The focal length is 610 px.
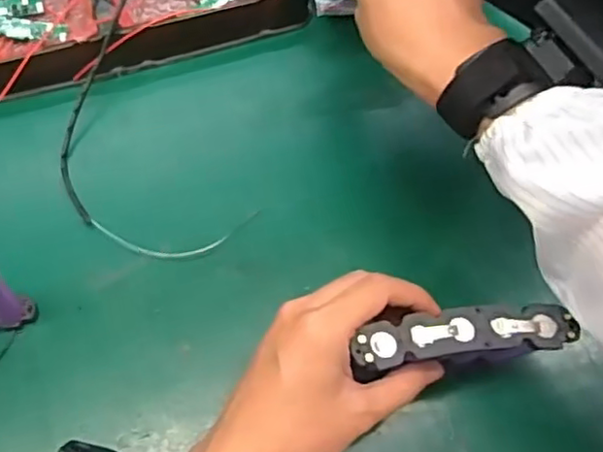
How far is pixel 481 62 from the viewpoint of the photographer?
0.345 meters

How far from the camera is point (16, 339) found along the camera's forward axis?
0.396 metres

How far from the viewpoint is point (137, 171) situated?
46.4cm

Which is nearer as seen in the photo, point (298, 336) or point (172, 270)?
point (298, 336)

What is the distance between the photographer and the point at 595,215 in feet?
1.041

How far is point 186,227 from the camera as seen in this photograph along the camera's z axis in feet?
1.463

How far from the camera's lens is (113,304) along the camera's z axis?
1.362ft

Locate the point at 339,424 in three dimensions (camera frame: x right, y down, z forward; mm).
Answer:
(17, 104, 338)

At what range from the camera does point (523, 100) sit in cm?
34.5

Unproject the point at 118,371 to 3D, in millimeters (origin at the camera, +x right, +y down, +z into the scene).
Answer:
(-124, 98, 399)

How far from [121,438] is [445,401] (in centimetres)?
20.7

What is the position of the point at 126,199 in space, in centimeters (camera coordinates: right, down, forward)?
(-13.5, -2.0, 45.2)

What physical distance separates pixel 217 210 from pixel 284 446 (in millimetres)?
190

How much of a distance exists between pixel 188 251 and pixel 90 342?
9.4 cm

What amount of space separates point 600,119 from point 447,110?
0.242 feet

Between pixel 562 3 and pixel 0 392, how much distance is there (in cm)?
40.7

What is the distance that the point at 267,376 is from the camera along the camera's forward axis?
1.106 ft

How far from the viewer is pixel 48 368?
0.392 m

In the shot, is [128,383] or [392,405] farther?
[128,383]

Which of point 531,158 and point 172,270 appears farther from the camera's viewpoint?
point 172,270

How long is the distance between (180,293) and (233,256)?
47 millimetres
